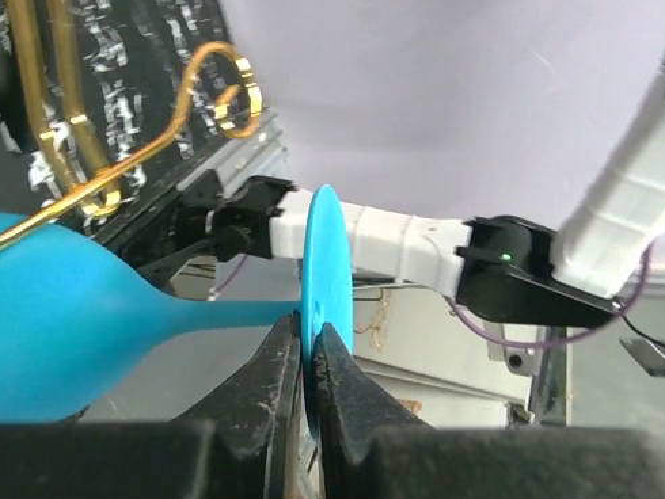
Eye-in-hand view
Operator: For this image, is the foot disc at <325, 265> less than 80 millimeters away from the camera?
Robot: No.
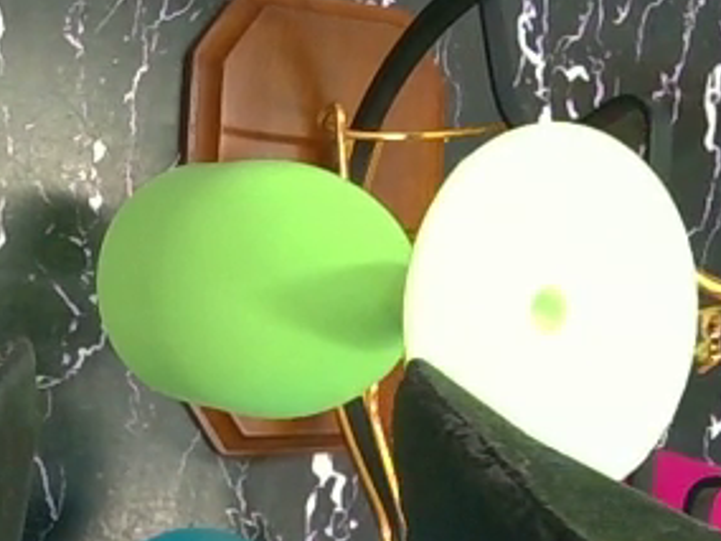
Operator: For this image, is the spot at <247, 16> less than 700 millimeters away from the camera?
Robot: Yes.
